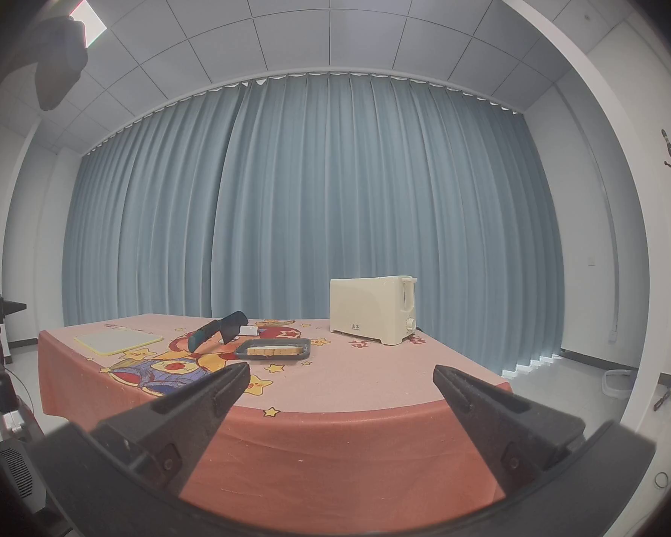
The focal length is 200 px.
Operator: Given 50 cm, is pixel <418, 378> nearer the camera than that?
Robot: Yes
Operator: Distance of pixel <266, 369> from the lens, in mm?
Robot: Around 309 mm
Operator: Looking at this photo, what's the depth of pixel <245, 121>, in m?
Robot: Around 1.343 m
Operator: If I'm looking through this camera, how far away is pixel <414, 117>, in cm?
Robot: Around 135.0 cm
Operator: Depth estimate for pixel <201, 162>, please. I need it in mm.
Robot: Around 1314 mm
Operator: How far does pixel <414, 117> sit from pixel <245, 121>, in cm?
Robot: Around 143.7 cm
